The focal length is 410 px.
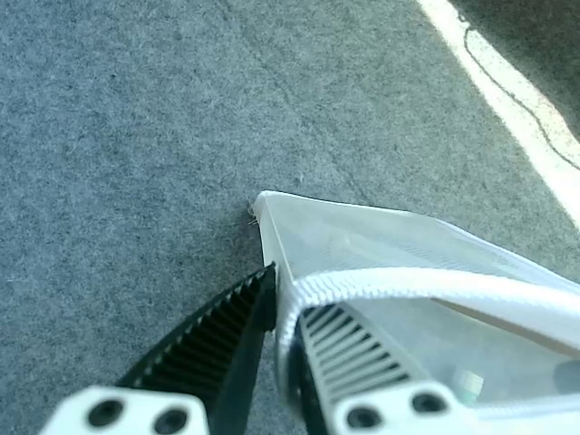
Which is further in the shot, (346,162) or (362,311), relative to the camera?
(346,162)

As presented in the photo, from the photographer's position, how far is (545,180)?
1.118 feet

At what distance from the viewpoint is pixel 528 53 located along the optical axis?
36.6 cm

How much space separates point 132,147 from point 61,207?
65 millimetres

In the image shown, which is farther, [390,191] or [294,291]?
[390,191]

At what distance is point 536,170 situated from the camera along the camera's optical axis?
342 millimetres

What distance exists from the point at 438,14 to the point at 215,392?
382 mm

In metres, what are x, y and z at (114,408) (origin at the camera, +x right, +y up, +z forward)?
(-0.032, -0.035, 0.074)

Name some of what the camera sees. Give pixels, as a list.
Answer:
- white mesh pouch (390, 255)

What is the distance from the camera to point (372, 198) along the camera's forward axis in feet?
1.052

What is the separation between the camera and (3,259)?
278 millimetres

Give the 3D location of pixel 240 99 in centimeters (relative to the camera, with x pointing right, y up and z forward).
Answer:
(-3.9, 9.4, 32.4)

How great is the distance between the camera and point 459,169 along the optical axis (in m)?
0.334

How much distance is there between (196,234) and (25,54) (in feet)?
0.618

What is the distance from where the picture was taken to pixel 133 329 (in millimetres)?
279

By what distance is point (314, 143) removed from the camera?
1.061 ft

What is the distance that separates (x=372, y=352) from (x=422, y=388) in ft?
0.059

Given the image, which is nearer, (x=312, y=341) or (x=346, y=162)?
(x=312, y=341)
